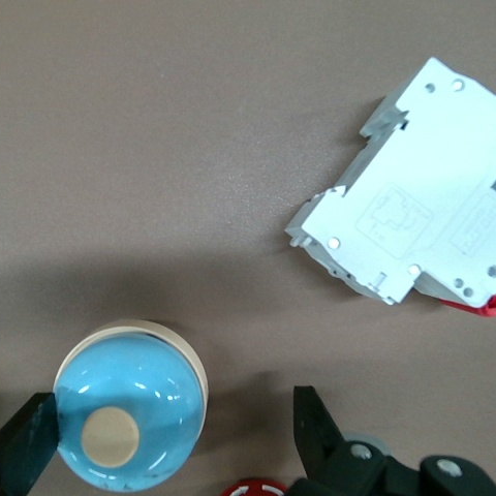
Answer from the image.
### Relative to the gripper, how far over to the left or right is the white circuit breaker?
The side-to-side move that centers the gripper on the white circuit breaker is 8.5 cm to the right.

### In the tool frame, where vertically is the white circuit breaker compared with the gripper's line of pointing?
Relative to where the jaws point in the wrist view, the white circuit breaker is 7.5 cm up.

